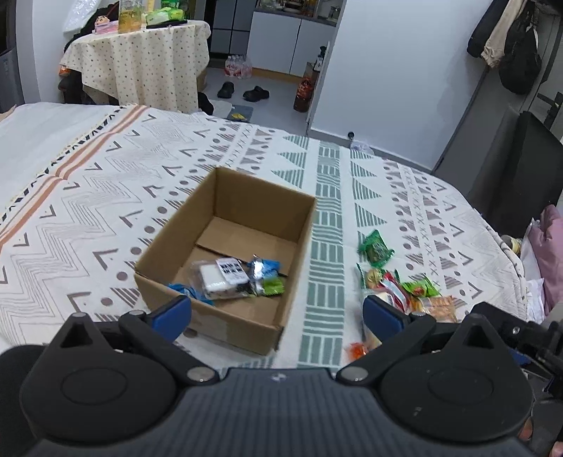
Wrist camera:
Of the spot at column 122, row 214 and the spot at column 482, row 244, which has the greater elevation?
the spot at column 482, row 244

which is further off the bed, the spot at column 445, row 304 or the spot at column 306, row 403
the spot at column 306, row 403

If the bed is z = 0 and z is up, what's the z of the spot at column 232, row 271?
0.037 m

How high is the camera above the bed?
0.309 m

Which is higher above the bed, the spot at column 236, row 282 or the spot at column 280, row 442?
the spot at column 280, row 442

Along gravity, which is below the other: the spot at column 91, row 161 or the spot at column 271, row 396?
the spot at column 91, row 161

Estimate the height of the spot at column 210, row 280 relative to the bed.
0.039 m

